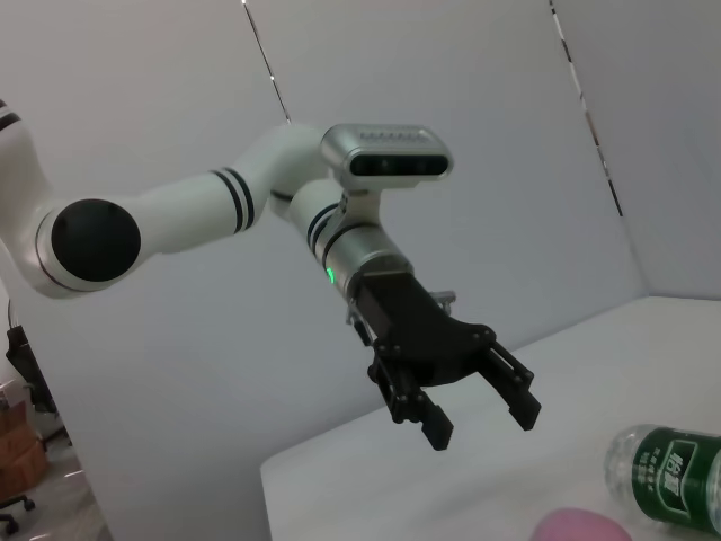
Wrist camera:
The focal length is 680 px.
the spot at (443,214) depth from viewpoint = 95.2 cm
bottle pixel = (670,479)
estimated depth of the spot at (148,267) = 88.1 cm
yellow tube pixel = yellow tube not found
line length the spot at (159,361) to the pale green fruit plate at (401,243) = not in view
